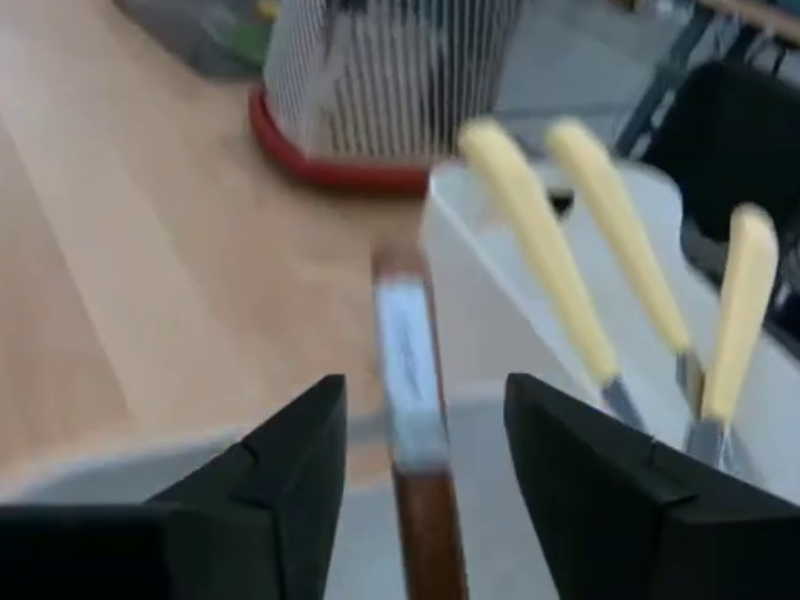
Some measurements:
Input: To move the wooden-handled utensil located at [754, 239] closer to the middle of the picture, which way would it have to go, left or right?
(1) left (2) right
Output: (1) left
Input: To grab the pale yellow knife handle located at [490, 150] from the side while staying clear of the wooden-handled utensil located at [754, 239], approach from its right or left side, camera's view?
(1) left (2) right
Output: (1) left
